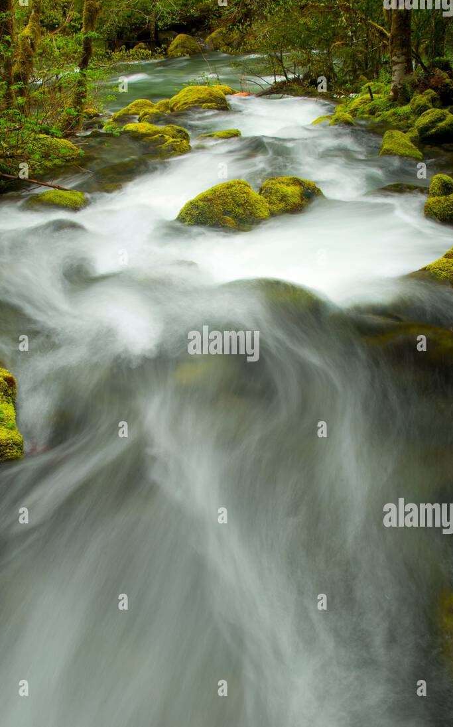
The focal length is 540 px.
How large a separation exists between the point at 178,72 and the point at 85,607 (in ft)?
69.1

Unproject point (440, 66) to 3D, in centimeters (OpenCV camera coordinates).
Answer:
(483, -672, 1238)

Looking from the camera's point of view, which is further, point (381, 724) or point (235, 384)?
point (235, 384)

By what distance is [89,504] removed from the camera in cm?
381

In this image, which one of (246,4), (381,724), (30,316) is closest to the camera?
(381,724)

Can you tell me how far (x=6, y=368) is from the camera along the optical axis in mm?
4934

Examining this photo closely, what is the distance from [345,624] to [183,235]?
5729 mm

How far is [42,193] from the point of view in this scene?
843cm

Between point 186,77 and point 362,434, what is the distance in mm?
18685

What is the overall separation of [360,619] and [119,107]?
15702mm

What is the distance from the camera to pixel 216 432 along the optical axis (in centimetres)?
436

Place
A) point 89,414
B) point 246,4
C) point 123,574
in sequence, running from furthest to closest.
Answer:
point 246,4 → point 89,414 → point 123,574

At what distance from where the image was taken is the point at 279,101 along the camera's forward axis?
1477 cm

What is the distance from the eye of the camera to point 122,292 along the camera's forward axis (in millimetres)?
6223

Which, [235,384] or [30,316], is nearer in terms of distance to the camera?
[235,384]

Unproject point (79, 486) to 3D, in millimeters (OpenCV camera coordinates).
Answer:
(-1085, 907, 3940)

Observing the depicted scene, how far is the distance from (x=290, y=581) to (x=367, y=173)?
823 centimetres

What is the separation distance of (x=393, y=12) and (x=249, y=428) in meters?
9.94

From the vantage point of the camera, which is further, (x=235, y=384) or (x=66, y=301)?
(x=66, y=301)

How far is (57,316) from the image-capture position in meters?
5.81

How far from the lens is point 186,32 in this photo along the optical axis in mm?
25385

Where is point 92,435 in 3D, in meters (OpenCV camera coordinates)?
(-1.10, 0.59, 4.40)

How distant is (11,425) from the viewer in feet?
13.6
